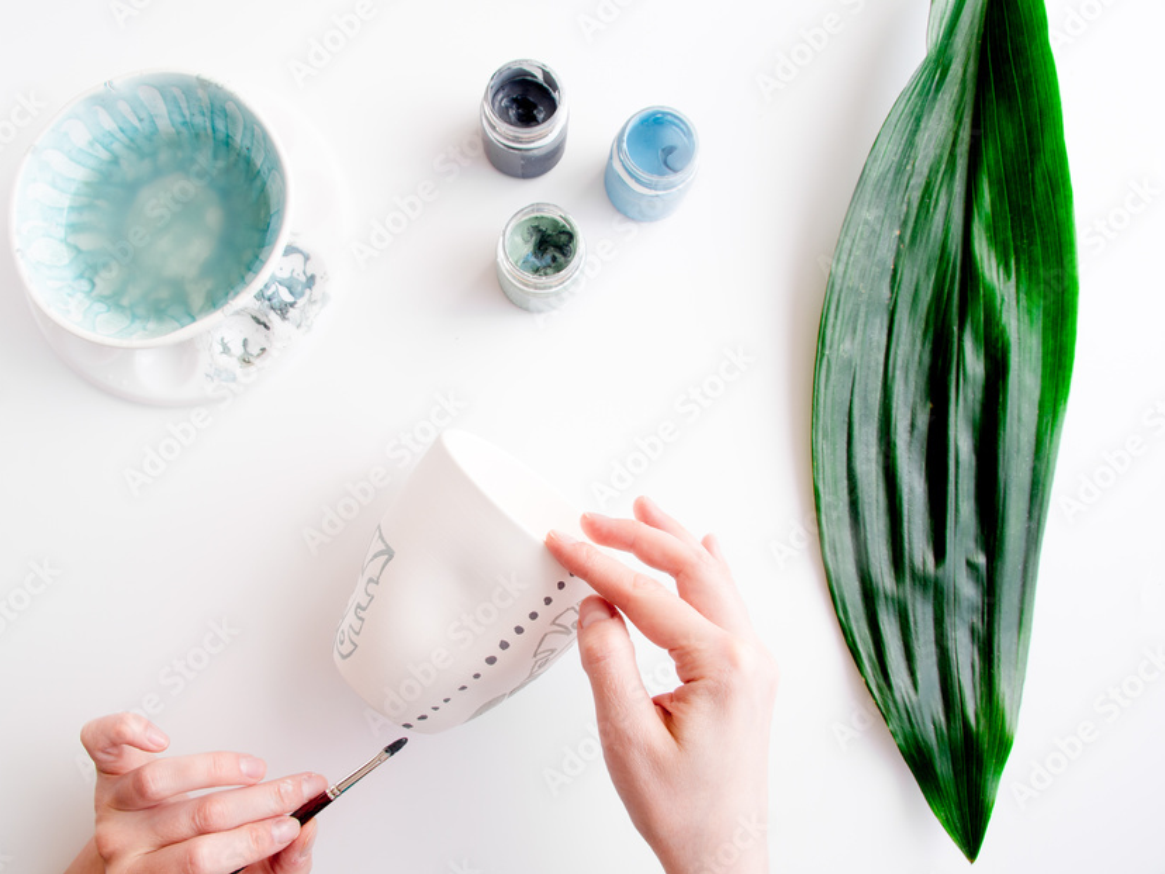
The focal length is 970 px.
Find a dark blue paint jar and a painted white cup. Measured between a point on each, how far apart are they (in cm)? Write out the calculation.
Dark blue paint jar: pixel (524, 118), depth ≈ 34.7 cm
Painted white cup: pixel (162, 238), depth ≈ 33.6 cm
Difference across the image ≈ 13.3 cm
Depth difference = 34.7 - 33.6 = 1.1 cm
Total distance = √(difference across the image² + depth difference²) = √(13.3² + 1.1²) = 13.3 cm
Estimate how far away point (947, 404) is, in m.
0.342
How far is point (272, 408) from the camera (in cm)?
35.3
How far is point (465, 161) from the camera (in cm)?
36.0
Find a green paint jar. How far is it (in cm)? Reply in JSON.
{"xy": [539, 256], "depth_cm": 35.0}
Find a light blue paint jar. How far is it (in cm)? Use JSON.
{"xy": [652, 163], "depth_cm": 34.7}
